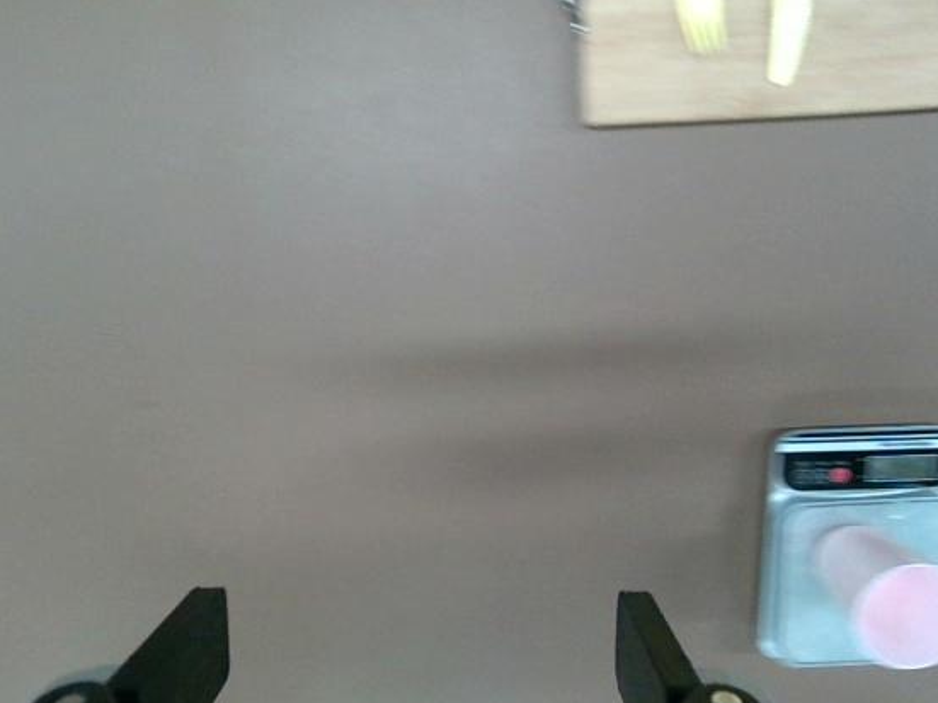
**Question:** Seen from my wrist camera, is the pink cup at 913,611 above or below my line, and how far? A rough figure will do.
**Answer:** down by 5 inches

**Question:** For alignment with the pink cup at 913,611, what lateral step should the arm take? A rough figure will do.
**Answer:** right by 12 inches

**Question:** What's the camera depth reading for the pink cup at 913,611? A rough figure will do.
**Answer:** 17 inches

